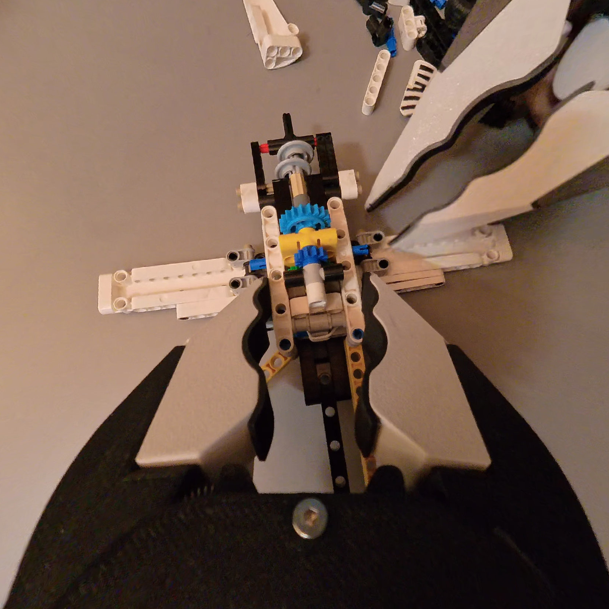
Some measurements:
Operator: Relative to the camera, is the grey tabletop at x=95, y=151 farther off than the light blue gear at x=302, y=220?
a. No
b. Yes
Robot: b
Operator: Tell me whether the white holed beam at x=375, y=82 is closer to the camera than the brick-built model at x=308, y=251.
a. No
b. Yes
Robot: a
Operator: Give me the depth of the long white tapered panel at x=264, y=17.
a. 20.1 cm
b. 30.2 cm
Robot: a
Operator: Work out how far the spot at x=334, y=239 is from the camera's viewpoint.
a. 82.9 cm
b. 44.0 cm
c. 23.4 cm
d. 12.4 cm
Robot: d
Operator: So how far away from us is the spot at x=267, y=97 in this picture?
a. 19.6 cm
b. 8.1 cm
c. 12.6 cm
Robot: a
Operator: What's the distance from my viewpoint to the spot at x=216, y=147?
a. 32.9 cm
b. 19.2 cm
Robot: b
